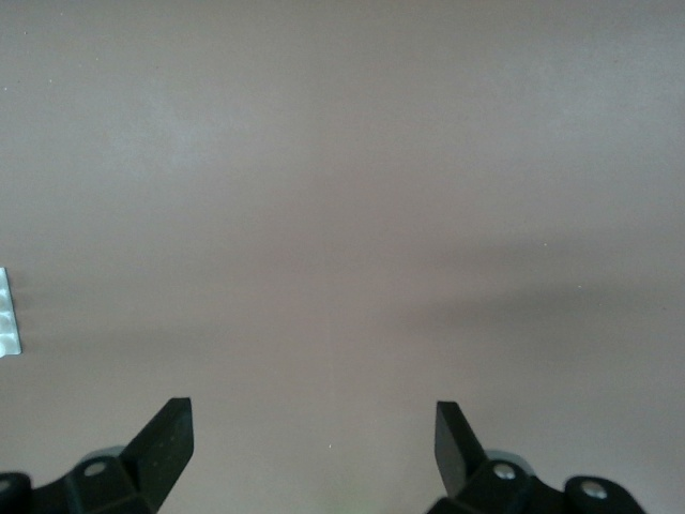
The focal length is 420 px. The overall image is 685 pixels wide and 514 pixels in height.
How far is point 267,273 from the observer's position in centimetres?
56.6

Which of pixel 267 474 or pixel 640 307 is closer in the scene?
pixel 640 307

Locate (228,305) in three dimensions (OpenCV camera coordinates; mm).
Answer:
(-162, 65, 576)

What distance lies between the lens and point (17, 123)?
53.1cm

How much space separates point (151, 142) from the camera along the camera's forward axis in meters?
0.53

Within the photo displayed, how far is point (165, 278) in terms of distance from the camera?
57.0cm

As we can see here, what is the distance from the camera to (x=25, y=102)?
0.53m

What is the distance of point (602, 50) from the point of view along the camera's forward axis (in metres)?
0.51

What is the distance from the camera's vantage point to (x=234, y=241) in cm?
55.8

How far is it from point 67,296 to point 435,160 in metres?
0.54

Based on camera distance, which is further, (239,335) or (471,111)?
(239,335)

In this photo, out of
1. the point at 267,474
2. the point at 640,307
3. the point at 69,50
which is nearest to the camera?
the point at 69,50

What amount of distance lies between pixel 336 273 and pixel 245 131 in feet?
0.72

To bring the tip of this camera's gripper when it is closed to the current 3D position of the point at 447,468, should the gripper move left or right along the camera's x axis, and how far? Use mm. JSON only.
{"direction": "right", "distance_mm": 42}

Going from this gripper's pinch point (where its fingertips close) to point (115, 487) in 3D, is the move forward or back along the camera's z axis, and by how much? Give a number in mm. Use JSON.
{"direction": "back", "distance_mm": 59}

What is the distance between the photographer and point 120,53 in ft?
1.68

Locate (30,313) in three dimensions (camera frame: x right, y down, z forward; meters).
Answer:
(-0.447, 0.077, 0.582)

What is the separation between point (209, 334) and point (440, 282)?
1.089ft

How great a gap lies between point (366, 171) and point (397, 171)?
0.04 metres

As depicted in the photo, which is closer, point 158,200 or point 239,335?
point 158,200

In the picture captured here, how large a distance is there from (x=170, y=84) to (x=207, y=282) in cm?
26.0

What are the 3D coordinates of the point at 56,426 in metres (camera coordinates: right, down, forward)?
(-0.434, 0.252, 0.616)

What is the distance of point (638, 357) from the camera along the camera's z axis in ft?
1.92

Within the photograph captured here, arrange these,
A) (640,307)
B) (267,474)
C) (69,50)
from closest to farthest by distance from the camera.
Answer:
(69,50)
(640,307)
(267,474)

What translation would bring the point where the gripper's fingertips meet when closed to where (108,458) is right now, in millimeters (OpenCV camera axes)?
(-63, 2, -36)

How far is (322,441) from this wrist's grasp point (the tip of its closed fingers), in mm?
502

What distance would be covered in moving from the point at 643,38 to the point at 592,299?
0.33 meters
